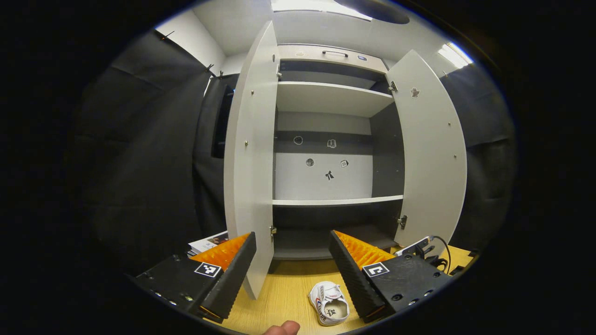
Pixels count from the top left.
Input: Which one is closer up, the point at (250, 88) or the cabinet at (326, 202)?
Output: The point at (250, 88)
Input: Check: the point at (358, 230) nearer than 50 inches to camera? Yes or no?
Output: Yes
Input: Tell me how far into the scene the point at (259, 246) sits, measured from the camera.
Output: Approximately 9.9 inches
